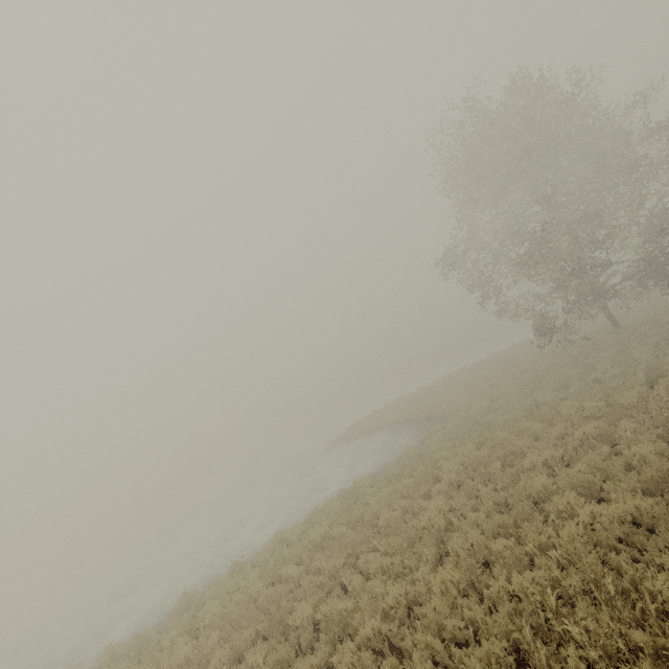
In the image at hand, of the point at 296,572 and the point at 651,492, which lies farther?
the point at 296,572

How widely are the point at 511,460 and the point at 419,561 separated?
515cm

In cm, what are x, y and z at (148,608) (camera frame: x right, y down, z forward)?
(-748, 1106, 1348)

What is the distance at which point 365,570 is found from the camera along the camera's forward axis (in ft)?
28.6

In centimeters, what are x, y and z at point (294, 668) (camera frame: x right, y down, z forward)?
(-76, 629, 630)

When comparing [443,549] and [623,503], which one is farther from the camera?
[443,549]

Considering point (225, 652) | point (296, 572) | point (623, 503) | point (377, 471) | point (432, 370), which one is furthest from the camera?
point (432, 370)

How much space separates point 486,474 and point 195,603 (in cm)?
1024

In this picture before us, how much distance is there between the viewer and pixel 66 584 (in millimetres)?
24766

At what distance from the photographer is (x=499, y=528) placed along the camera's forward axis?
310 inches

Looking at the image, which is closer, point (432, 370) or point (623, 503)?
point (623, 503)

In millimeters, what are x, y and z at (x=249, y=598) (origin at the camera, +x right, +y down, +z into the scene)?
(-2531, 7841, 9938)

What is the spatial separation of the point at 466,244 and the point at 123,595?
3017 cm

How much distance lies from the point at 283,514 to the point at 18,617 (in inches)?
817

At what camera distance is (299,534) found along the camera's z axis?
41.1 feet

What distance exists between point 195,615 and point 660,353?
67.8ft

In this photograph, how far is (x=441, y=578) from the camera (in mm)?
7000

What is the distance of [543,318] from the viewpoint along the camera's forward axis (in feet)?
72.6

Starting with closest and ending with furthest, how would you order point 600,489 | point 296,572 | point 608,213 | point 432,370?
point 600,489, point 296,572, point 608,213, point 432,370

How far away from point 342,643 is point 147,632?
7.43 meters

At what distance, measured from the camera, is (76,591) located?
2164 centimetres

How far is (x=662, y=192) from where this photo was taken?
21.2 metres
